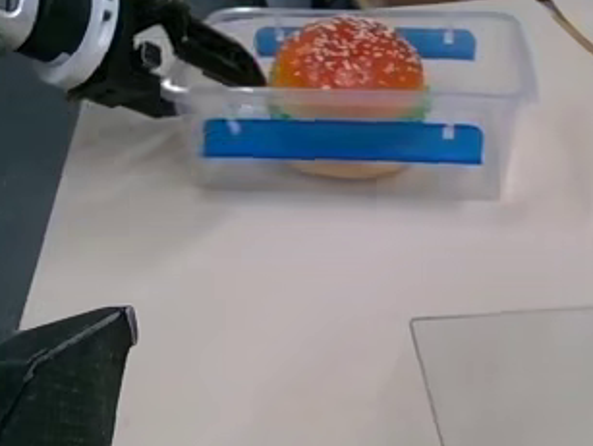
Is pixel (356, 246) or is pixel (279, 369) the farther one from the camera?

Pixel (356, 246).

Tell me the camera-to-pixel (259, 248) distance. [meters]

0.397 m.

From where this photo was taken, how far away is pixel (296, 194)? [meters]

0.436 m.

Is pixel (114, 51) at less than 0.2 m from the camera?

No.

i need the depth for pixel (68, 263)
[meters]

0.398 m.

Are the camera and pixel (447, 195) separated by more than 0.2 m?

Yes.

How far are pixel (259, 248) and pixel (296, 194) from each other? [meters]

0.053 m.

